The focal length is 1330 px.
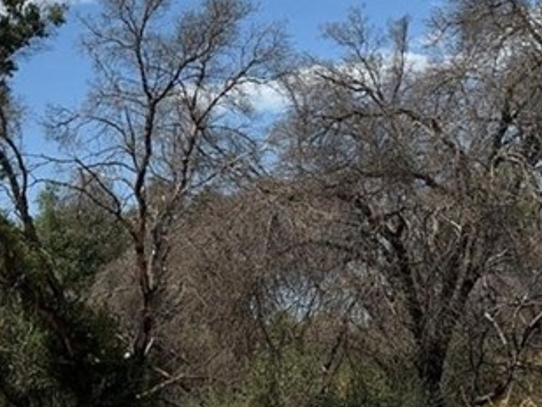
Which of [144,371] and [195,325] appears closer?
[195,325]

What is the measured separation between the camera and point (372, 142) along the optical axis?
2206cm

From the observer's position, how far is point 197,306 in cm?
2291

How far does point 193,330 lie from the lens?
24084 mm

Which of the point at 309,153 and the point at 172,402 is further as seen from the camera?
the point at 172,402

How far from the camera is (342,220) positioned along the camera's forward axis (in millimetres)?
21632

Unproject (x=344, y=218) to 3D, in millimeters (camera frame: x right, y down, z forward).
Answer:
(1145, 251, 21655)

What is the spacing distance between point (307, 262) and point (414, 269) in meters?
2.03

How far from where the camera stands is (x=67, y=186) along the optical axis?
2810cm

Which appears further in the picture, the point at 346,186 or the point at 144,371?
the point at 144,371

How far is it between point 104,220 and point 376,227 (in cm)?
908

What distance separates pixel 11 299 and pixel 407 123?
10.3 meters

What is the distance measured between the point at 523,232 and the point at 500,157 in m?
1.29

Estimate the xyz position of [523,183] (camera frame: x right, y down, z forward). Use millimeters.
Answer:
(3776, -274, 21138)

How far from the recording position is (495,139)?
2159 centimetres

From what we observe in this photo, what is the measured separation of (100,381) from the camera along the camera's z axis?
94.4ft

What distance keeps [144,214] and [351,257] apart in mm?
7014

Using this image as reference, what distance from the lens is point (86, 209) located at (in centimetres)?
2907

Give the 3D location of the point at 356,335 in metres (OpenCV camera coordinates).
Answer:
(1.39, 2.18, 22.12)

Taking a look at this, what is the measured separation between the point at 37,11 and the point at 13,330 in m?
7.31

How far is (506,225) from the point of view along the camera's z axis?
2117 centimetres
